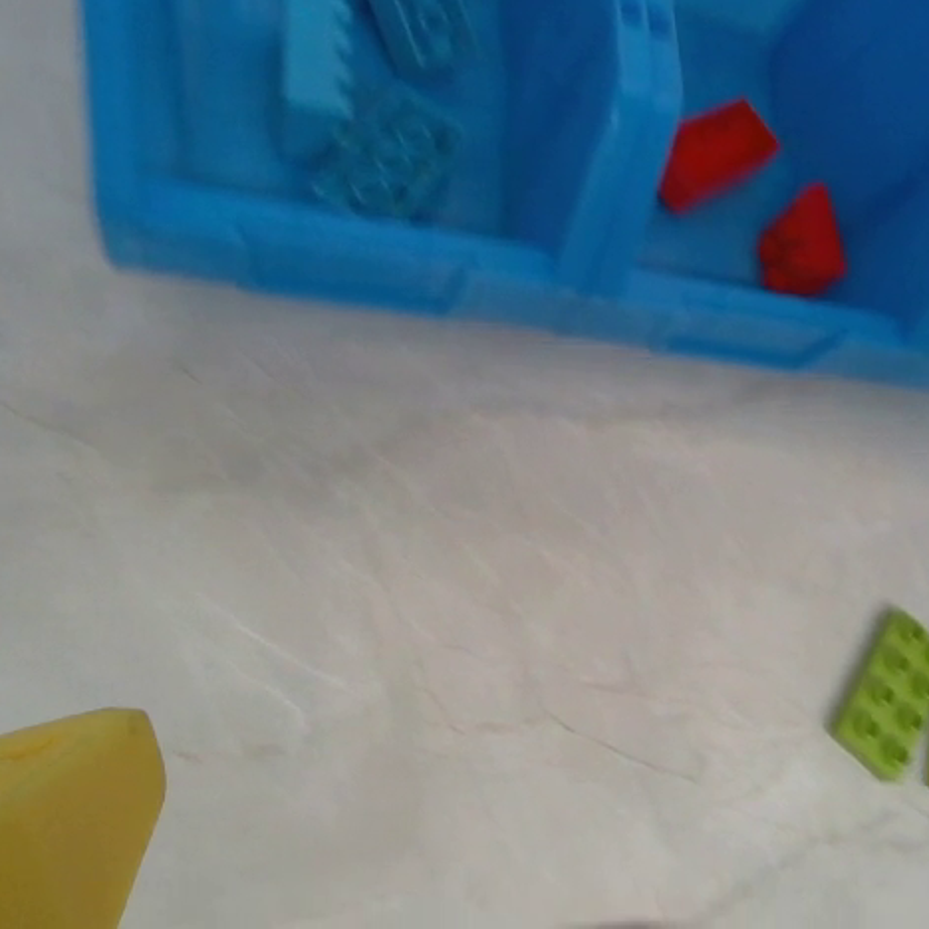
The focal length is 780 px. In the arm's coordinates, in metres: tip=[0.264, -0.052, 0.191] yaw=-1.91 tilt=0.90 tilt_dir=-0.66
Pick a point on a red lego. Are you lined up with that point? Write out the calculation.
Red lego: at (723, 143)
Spot straight below the gripper: (337, 760)
Gap right in the image ≈ 0.147 m
Gap up in the image ≈ 0.268 m
Image right, in the arm's axes = (cos(yaw), sin(yaw)) = (cos(-1.91), sin(-1.91)) = (-0.333, -0.943)
Image up, in the arm's axes = (-sin(yaw), cos(yaw)) = (0.943, -0.333)
Move = gap right × image right + gap up × image up = 0.147 × (-0.333, -0.943) + 0.268 × (0.943, -0.333) = (0.204, -0.228) m
New position = tip + move = (0.264, -0.052) + (0.204, -0.228) = (0.468, -0.280) m
Length of the move = √(0.204² + (-0.228)²) = 0.306 m
Lined up (within 0.02 m)? 0.306 ≥ 0.02, so no
